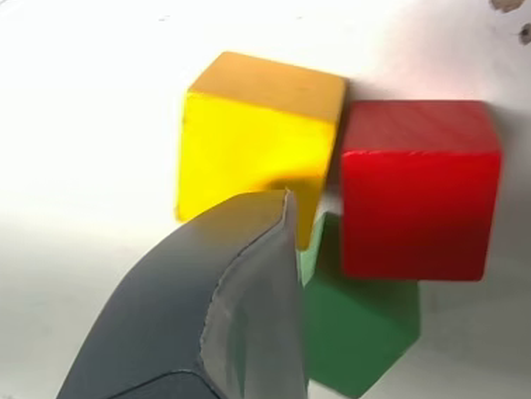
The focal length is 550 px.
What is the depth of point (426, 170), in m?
0.14
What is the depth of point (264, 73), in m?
0.16
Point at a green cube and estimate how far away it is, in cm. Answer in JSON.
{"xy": [357, 325], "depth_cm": 16.9}
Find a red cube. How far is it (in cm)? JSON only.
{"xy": [422, 187], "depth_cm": 14.0}
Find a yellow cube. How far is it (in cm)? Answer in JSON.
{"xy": [259, 141], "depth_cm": 14.0}
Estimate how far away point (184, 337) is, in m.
0.08
